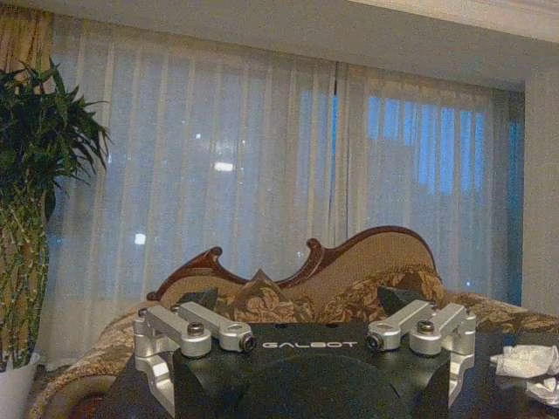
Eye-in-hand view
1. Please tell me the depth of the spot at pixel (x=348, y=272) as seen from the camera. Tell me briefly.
Seen from the camera, the spot at pixel (x=348, y=272) lies at a depth of 2.02 m.
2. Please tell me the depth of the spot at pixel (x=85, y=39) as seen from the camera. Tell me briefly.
Seen from the camera, the spot at pixel (x=85, y=39) lies at a depth of 2.41 m.
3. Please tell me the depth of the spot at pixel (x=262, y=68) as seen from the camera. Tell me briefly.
Seen from the camera, the spot at pixel (x=262, y=68) lies at a depth of 2.66 m.
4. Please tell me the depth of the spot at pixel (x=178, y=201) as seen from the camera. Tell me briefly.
Seen from the camera, the spot at pixel (x=178, y=201) lies at a depth of 2.52 m.
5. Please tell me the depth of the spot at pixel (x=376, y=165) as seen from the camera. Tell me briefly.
Seen from the camera, the spot at pixel (x=376, y=165) lies at a depth of 2.86 m.
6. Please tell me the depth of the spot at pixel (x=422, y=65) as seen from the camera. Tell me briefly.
Seen from the camera, the spot at pixel (x=422, y=65) lies at a depth of 2.53 m.
